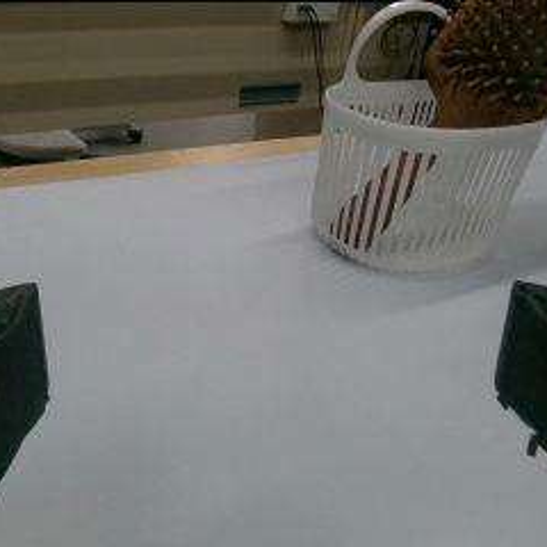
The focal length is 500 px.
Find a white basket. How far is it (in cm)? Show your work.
Location: (420, 229)
Endpoints: (325, 100), (516, 187)
Size in pixels = sqrt((516 - 325)^2 + (187 - 100)^2) = 210 px
Actual size ≈ 12.2 cm
Distance = focal length * actual size / size in pixels = 500 * 12.2 / 210 = 29.0 cm
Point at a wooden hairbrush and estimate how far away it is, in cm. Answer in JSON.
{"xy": [516, 51], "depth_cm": 27.0}
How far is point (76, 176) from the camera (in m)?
0.470
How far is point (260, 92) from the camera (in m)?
1.551
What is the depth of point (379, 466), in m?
0.193
